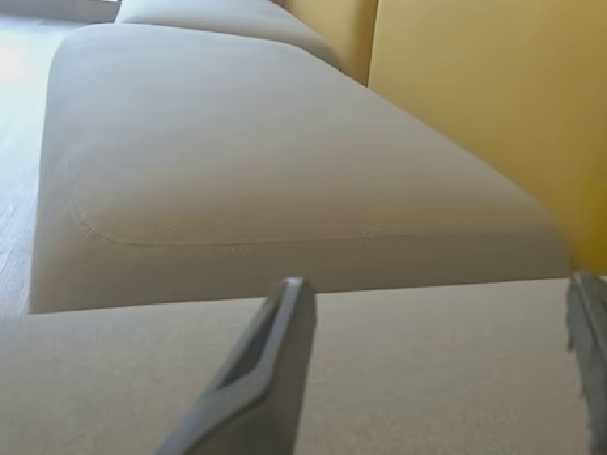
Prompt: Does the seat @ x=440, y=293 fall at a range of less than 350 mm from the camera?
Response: No

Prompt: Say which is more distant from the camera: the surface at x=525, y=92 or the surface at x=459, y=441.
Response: The surface at x=525, y=92

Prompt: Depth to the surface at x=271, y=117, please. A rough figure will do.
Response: 915 mm

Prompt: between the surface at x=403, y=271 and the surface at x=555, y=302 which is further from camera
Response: The surface at x=403, y=271

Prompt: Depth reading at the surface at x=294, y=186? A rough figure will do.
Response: 683 mm

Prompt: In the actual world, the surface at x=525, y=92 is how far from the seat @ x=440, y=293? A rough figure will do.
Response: 561 mm

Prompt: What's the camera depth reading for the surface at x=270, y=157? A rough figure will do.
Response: 757 mm

